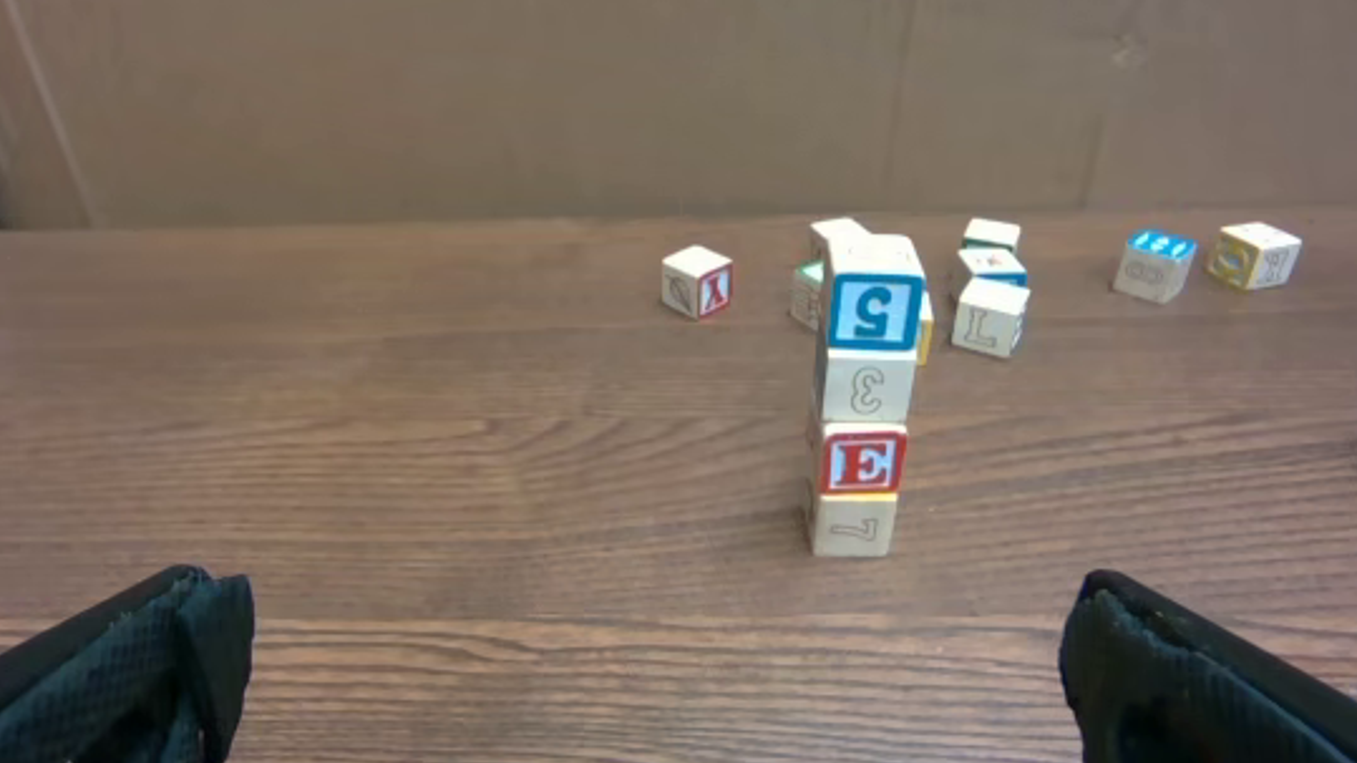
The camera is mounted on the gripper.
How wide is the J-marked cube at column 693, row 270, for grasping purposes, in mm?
40
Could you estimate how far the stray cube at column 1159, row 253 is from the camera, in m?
0.470
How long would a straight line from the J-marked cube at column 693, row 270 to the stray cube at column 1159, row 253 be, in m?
0.270
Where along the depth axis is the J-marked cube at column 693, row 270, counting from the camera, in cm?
47.2
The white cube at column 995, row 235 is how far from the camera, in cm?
49.7
